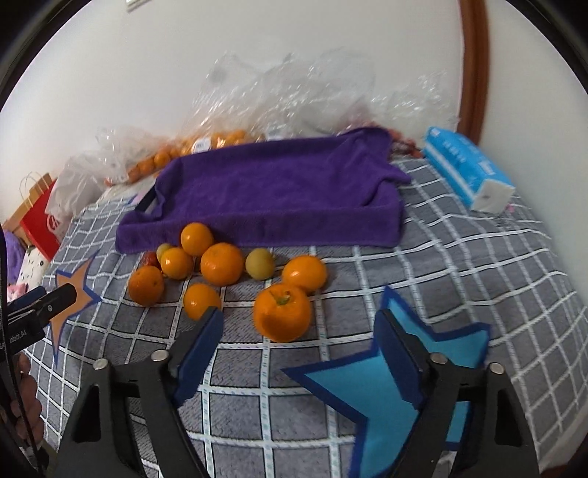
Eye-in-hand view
Where in the image can you see the purple towel? -> (x=265, y=191)
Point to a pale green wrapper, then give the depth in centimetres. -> I don't see any pale green wrapper in this image.
Straight-line distance, the blue tissue pack located at (x=463, y=165) to point (x=290, y=89) (centimetres)? -> The Euclidean distance from the blue tissue pack located at (x=463, y=165) to point (x=290, y=89) measures 31.1 centimeters.
So how far away from us is the checked cloth located at (x=459, y=257) in this picture (centimetres)? -> The distance between the lens and the checked cloth located at (x=459, y=257) is 18.6 centimeters.
